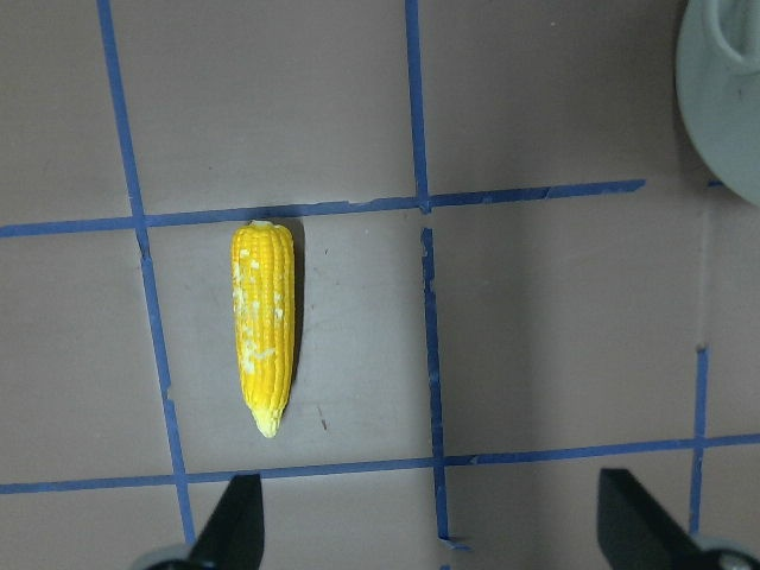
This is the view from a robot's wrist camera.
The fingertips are 316mm off the table.
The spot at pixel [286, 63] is 0mm above the table.
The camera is 460mm above the table.
